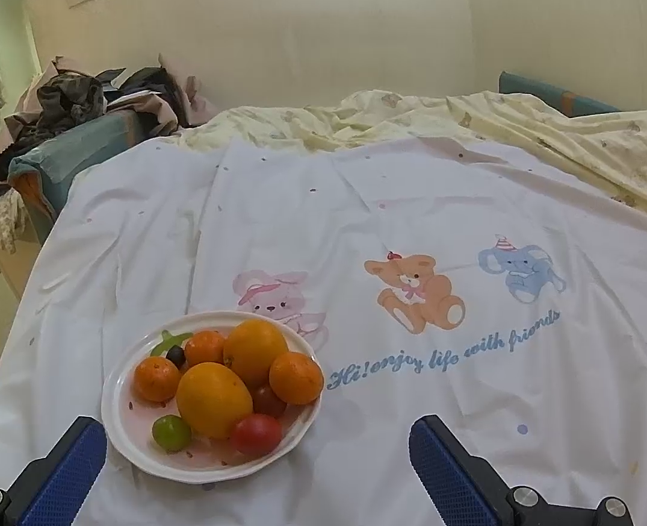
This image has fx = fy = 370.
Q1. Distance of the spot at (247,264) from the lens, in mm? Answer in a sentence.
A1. In camera coordinates, the spot at (247,264) has a depth of 481 millimetres.

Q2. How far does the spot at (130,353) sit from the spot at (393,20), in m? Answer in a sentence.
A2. From the spot at (393,20) to the spot at (130,353) it is 1.738 metres.

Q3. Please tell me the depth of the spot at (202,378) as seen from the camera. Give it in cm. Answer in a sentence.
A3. Looking through the camera, the spot at (202,378) is about 26.2 centimetres away.

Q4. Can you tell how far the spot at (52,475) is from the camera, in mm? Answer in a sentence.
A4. The z-distance from the camera to the spot at (52,475) is 61 millimetres.

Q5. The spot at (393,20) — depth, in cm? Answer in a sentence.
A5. The estimated depth of the spot at (393,20) from the camera is 143.8 centimetres.

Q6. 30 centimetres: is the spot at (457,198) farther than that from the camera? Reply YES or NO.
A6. YES

